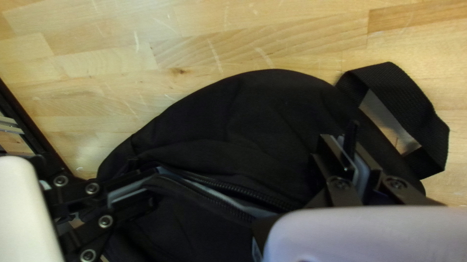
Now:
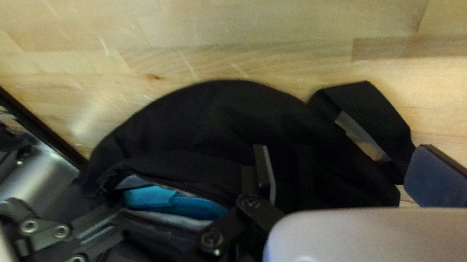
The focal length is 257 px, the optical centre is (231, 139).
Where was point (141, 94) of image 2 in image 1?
[161, 93]
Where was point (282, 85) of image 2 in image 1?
[302, 67]
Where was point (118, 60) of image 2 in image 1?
[147, 55]
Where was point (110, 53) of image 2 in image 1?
[141, 48]
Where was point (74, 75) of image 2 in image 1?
[98, 77]
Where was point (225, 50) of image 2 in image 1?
[252, 33]
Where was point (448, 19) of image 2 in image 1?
out of view
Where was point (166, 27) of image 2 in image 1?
[200, 14]
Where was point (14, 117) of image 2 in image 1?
[22, 132]
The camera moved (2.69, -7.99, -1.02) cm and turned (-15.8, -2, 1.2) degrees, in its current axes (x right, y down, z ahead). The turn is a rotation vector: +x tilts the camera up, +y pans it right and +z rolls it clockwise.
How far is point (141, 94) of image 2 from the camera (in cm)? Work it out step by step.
Match in image 1: (161, 93)
Lens distortion: small
Without the rotation = (161, 93) rotated by (15.8, 2, -1.2) degrees = (163, 16)
Disparity in y = 16 - 94 = -78 px
Pixels from centre = 16 - 139 = -123 px
Depth = (focal length × move down - pixels from centre × move ahead) / disparity = (257 × (-7.99) - (-123) × (-1.02)) / (-78) = (-2053.43 - 125.46) / (-78) = -2178.89 / (-78) = 27.9 cm
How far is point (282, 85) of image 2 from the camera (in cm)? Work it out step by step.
Match in image 1: (302, 67)
Lens distortion: small
Without the rotation = (302, 67) rotated by (15.8, 2, -1.2) degrees = (319, -21)
Disparity in y = -21 - 85 = -106 px
Pixels from centre = -21 - 139 = -160 px
Depth = (focal length × move down - pixels from centre × move ahead) / disparity = (257 × (-7.99) - (-160) × (-1.02)) / (-106) = (-2053.43 - 163.2) / (-106) = -2216.63 / (-106) = 20.9 cm
